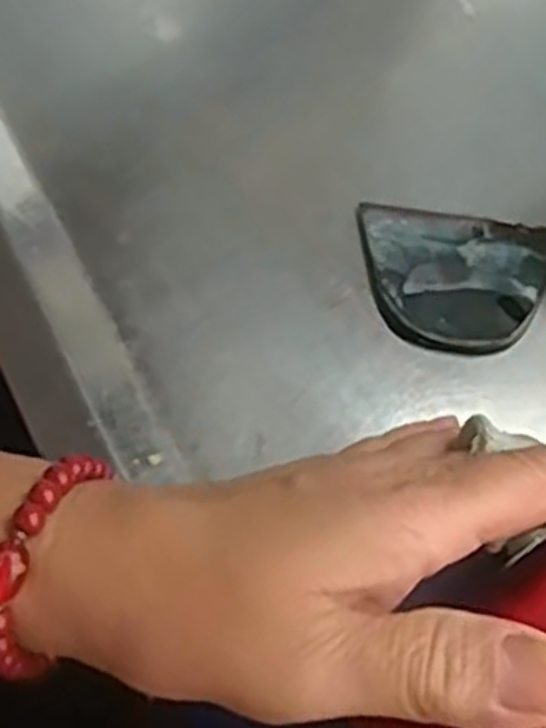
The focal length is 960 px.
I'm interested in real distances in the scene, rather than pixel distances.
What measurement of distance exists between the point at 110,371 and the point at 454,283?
13.8 cm

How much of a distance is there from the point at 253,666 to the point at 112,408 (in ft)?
0.55

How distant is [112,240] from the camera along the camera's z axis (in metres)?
0.39

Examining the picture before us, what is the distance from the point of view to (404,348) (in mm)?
373

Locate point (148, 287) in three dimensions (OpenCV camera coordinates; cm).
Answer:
(-5.0, -3.1, 38.3)

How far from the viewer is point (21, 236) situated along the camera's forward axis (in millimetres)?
383

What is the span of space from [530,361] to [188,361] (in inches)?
5.24

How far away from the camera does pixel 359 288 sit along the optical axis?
0.38m

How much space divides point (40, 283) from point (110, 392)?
5.4 centimetres

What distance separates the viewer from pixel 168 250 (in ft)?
1.28

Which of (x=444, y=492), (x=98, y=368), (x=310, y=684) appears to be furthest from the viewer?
(x=98, y=368)

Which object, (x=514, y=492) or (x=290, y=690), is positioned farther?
(x=514, y=492)

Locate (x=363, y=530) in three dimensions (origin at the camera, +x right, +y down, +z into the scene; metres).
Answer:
(0.021, 0.037, 0.224)

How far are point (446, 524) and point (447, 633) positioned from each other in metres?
0.03

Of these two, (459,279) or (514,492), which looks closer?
(514,492)

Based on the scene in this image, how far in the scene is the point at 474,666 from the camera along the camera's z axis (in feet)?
0.69

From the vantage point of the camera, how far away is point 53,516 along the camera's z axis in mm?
238

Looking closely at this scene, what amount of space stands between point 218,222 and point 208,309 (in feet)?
0.13

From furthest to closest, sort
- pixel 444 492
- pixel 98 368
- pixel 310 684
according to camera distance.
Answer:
pixel 98 368
pixel 444 492
pixel 310 684

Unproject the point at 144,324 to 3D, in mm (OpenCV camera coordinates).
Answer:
(-50, -16, 377)

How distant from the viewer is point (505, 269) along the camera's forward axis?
381mm

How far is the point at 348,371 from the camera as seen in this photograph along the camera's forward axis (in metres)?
0.37

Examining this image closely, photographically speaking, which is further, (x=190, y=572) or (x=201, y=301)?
(x=201, y=301)
